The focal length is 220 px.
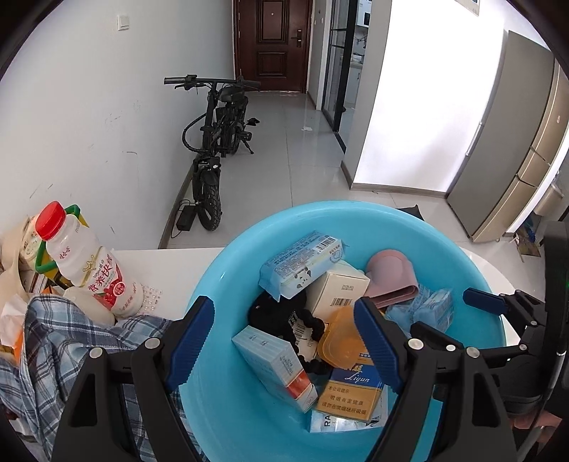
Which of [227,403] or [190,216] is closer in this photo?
[227,403]

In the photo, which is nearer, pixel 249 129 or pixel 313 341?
pixel 313 341

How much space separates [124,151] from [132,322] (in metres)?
0.88

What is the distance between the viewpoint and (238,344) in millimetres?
167

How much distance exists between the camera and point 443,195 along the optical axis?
5.095 feet

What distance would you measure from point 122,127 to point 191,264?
85.6 centimetres

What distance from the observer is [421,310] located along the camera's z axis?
168 mm

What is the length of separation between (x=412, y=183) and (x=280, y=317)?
1.76 meters

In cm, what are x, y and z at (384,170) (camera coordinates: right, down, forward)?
(72.8, -51.1, 141.7)

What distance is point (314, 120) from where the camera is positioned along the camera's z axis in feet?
7.76

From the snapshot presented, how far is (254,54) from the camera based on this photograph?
254.9 centimetres

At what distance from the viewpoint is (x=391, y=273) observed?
0.22 m

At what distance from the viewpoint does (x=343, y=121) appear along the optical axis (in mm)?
2315

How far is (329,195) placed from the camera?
1.49 meters

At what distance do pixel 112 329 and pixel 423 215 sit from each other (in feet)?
5.88

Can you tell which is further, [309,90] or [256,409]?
[309,90]

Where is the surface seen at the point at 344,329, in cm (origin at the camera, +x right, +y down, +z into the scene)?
(5.6, 8.4, 18.7)
